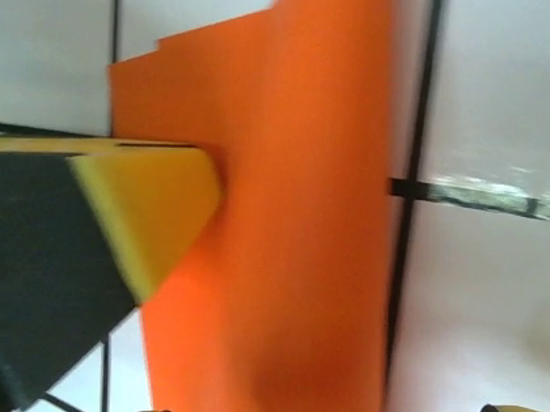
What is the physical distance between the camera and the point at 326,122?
0.11 meters

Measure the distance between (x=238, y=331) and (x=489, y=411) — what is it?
5.4 centimetres

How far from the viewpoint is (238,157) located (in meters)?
0.14

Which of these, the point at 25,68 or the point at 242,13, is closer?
the point at 242,13

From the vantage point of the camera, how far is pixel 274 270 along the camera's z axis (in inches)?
4.27

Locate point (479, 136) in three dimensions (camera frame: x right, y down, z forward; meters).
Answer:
(0.043, -0.015, 0.106)

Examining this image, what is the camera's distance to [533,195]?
101 mm

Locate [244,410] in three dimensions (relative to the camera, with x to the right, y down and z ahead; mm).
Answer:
(-7, 45, 110)

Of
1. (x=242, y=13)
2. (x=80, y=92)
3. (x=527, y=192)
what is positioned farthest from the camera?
(x=80, y=92)

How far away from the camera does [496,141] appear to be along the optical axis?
104mm

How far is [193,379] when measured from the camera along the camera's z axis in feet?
0.50

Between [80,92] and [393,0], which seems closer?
[393,0]

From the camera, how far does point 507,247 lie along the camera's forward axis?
104mm

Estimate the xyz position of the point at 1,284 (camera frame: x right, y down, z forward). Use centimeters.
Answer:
(-5.4, 1.6, 10.6)

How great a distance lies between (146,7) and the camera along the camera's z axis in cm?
15.7

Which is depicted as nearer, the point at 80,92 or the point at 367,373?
the point at 367,373

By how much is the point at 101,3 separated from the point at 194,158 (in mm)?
68

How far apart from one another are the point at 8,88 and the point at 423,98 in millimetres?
156

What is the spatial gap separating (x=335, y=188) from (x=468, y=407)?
0.190 ft

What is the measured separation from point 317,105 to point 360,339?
49 millimetres

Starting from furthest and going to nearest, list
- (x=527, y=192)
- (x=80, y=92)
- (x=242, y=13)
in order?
(x=80, y=92) > (x=242, y=13) > (x=527, y=192)

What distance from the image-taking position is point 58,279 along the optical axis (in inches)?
4.32

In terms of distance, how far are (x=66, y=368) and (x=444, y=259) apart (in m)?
0.09
